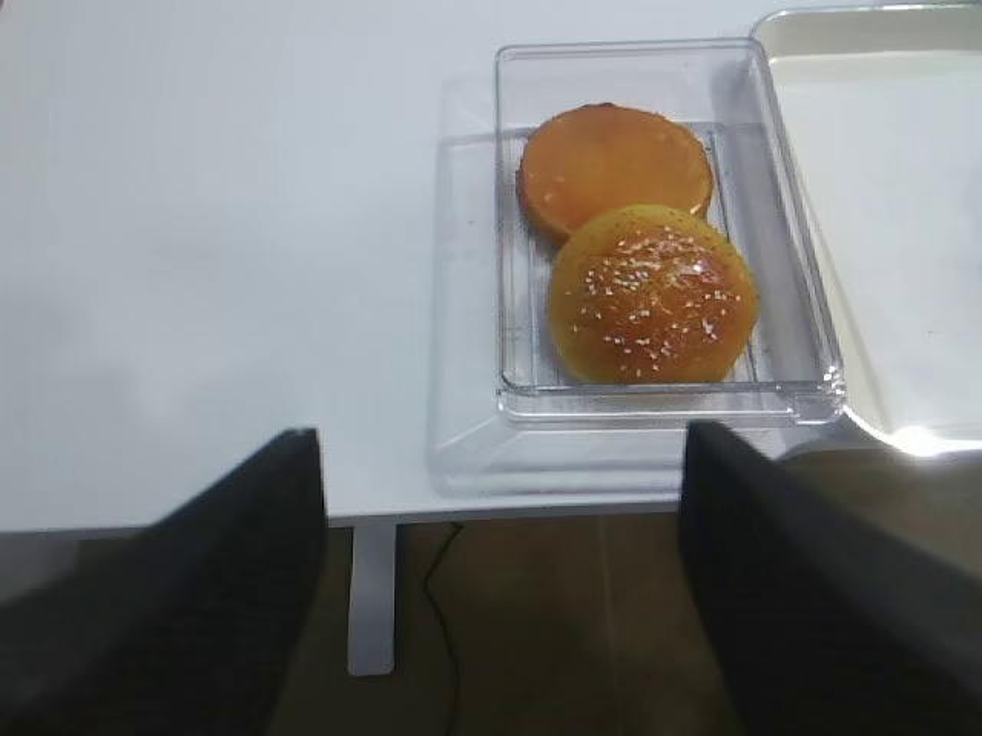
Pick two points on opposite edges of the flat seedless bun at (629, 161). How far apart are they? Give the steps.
Physical size ≈ 9.6 cm
Endpoints: (519, 185), (703, 145)
Apparent size = √((703 − 519)² + (185 − 145)²) = 188 px
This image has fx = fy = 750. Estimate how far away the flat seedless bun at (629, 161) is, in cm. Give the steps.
Depth = focal length × physical size ÷ apparent size = 750 × 9.6 ÷ 188 = 38.3 cm
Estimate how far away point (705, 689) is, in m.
1.037
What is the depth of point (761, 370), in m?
0.340
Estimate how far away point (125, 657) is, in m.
0.061
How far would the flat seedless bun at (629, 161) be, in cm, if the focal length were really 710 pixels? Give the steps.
Depth = focal length × physical size ÷ apparent size = 710 × 9.6 ÷ 188 = 36.3 cm
